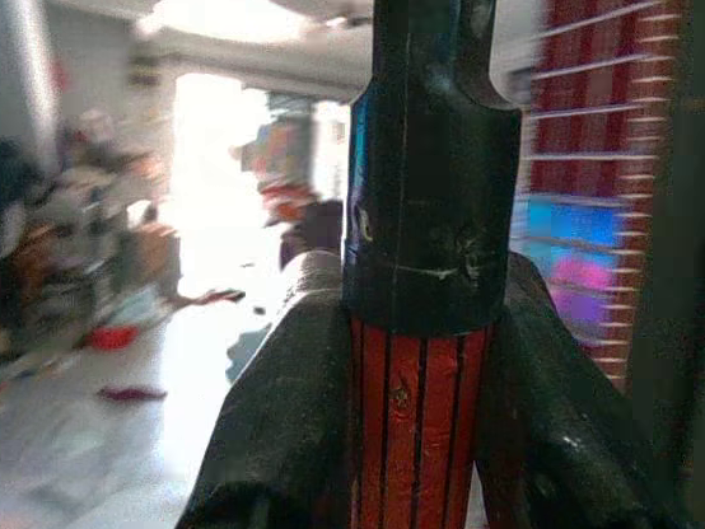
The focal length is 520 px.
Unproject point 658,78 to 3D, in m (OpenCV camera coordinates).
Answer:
(0.329, -0.200, 0.538)

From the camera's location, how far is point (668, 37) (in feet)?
1.74

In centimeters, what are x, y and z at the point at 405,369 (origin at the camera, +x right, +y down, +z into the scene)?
(0.7, 1.4, 7.1)

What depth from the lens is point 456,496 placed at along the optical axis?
8.0 centimetres

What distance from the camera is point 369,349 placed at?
0.235ft

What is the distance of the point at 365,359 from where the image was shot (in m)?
0.07

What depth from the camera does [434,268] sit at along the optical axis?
6.5cm

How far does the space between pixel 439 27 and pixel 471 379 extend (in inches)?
1.80

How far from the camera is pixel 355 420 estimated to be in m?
0.08

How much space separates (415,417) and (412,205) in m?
0.03

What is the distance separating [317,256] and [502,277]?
0.113 ft

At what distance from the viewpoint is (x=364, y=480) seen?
0.08m

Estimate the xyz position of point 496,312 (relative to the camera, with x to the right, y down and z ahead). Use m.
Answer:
(0.020, 0.006, 0.070)

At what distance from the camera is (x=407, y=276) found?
0.07 m

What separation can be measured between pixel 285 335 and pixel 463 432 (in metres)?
0.03

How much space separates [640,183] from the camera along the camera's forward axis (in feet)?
1.84
